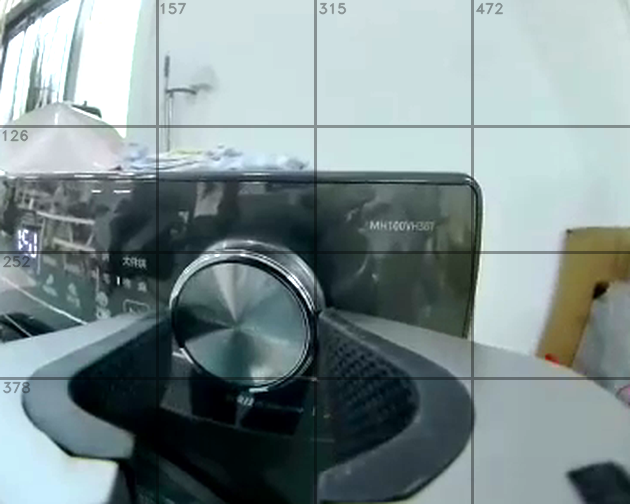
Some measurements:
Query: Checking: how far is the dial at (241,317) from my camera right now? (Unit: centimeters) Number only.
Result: 10.1
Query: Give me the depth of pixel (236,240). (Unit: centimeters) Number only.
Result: 11.3
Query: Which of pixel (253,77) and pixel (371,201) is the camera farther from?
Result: pixel (253,77)
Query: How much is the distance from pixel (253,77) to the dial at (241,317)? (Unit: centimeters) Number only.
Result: 88.8
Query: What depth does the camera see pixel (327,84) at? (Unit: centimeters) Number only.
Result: 73.0
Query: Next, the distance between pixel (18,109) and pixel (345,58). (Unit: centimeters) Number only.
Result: 254.7
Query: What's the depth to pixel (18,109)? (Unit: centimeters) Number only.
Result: 104.4
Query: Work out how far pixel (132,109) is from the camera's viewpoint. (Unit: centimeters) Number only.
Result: 76.3
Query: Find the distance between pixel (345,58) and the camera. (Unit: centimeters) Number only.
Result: 70.2
